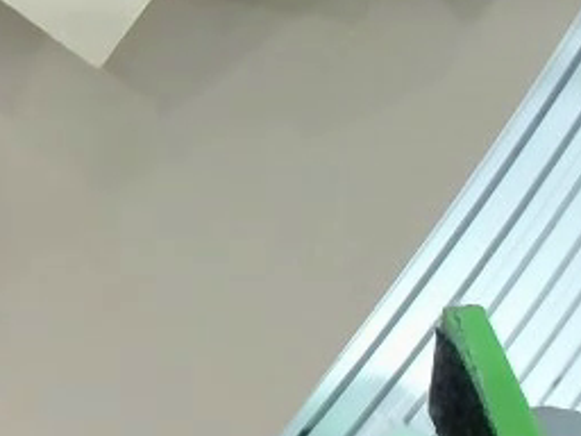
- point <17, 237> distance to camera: 38.0 centimetres.
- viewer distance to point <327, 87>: 40.3 centimetres.
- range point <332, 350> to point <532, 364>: 26.2 centimetres.
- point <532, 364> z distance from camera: 62.3 centimetres.
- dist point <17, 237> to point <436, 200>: 21.2 centimetres.
